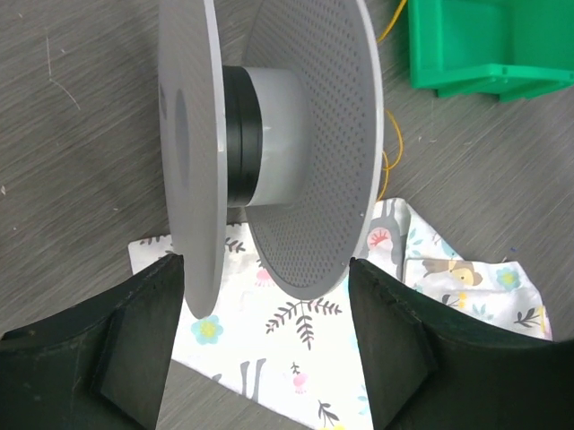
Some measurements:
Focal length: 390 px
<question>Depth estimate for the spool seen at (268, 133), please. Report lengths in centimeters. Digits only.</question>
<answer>19.5</answer>
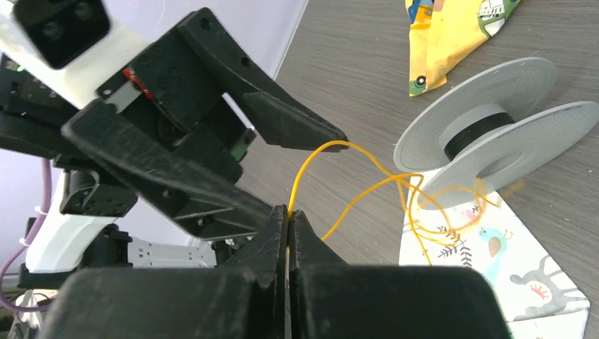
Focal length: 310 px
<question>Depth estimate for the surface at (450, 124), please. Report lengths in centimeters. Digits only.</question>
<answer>35.4</answer>
